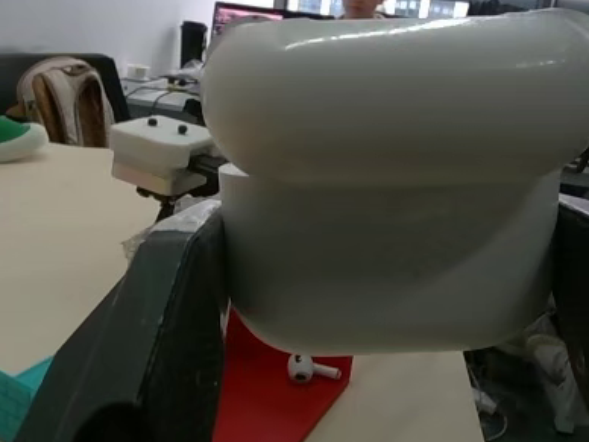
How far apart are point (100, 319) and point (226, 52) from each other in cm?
3.5

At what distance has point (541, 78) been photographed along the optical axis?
0.071 metres

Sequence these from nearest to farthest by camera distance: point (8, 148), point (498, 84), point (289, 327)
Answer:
point (498, 84) → point (289, 327) → point (8, 148)

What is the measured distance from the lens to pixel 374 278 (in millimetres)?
90

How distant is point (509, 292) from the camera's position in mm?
87

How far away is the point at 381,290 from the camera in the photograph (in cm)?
9.0

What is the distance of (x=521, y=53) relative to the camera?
2.80 inches

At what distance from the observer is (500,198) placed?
84 mm

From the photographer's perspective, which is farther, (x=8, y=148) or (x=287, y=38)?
(x=8, y=148)

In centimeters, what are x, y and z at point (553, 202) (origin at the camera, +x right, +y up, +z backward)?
(3.8, 0.3, -8.7)

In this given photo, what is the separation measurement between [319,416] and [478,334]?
248mm

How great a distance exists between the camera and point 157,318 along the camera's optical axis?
6.7 cm

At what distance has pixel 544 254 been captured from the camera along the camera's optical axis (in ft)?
0.287

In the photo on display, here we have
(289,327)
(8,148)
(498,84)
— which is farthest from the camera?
(8,148)

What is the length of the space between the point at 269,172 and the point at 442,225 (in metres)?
0.026

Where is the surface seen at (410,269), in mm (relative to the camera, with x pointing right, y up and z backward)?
(17, -7, -89)

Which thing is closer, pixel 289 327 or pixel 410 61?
pixel 410 61

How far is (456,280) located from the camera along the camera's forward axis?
8.8 cm

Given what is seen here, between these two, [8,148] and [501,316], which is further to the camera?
[8,148]

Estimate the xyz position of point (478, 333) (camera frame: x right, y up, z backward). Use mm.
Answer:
(27, -17, -89)
